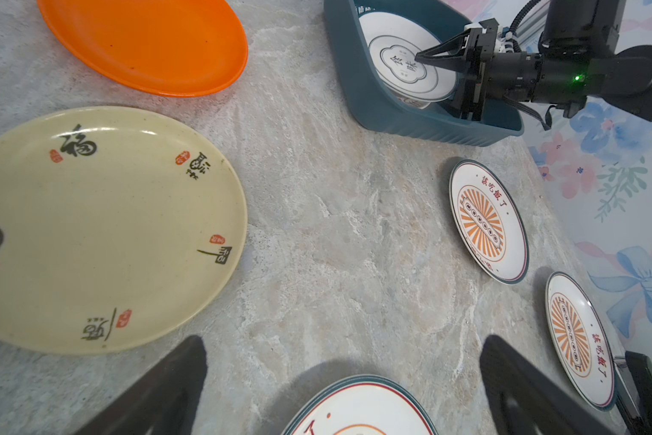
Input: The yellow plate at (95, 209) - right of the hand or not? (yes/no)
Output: No.
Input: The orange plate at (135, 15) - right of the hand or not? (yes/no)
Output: No.
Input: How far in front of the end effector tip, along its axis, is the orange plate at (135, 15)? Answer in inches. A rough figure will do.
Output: 9 inches.
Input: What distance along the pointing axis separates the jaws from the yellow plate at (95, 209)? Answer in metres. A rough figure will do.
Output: 0.11 metres.
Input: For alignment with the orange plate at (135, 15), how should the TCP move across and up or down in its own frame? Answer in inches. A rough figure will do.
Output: 7 inches to the left, 4 inches up.
